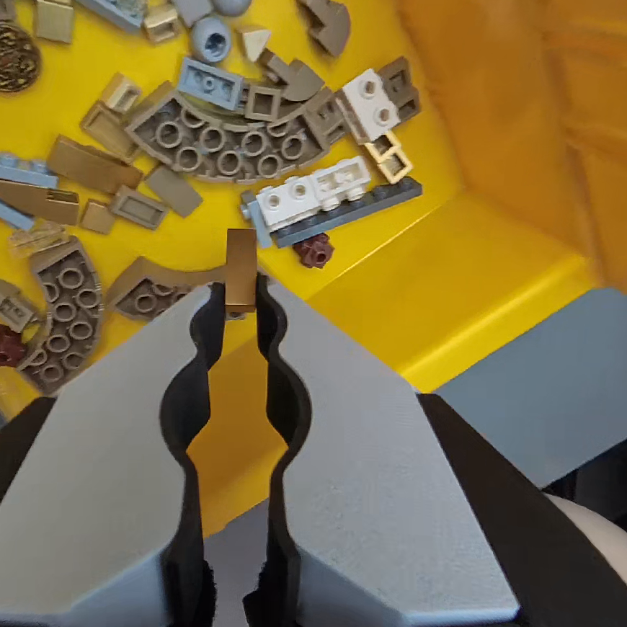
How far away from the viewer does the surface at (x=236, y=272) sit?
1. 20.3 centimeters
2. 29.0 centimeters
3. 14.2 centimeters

3

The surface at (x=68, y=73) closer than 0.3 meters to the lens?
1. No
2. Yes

2

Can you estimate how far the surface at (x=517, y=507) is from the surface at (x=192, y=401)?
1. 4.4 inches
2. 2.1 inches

2

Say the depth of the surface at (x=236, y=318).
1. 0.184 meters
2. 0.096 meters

1

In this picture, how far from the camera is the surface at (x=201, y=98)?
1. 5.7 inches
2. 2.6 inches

1

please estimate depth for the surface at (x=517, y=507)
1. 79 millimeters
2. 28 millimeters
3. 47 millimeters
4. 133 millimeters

1

